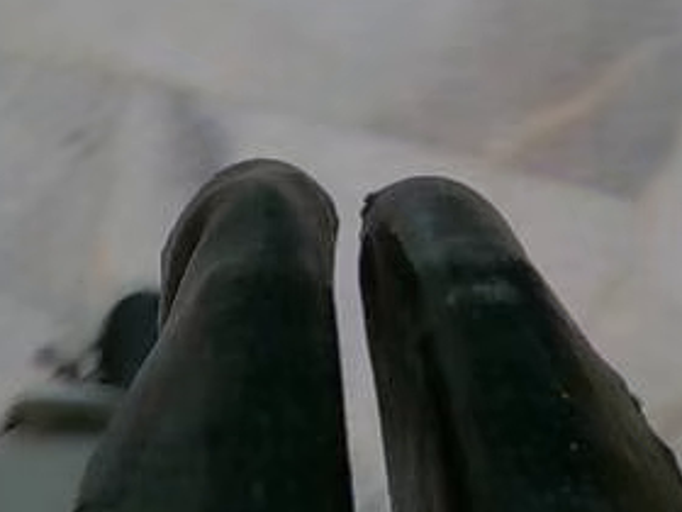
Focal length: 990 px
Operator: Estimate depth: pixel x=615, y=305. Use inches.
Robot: About 26.5 inches.
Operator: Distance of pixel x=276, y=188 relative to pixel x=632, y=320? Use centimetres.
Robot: About 62.4 centimetres.
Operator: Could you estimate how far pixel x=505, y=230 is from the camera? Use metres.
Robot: About 0.084 metres.
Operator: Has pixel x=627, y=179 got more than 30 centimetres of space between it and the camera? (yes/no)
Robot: Yes.
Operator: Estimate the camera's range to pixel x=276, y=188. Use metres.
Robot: About 0.087 metres.
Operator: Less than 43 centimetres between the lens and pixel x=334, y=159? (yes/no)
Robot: No.
